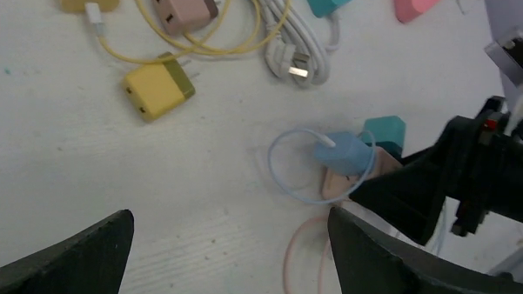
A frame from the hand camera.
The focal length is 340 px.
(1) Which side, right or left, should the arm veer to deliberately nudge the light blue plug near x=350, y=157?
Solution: right
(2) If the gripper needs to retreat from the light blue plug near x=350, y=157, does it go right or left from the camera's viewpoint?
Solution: left
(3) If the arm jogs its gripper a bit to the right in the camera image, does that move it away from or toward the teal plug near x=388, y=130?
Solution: toward
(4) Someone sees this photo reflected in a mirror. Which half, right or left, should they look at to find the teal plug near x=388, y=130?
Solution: left
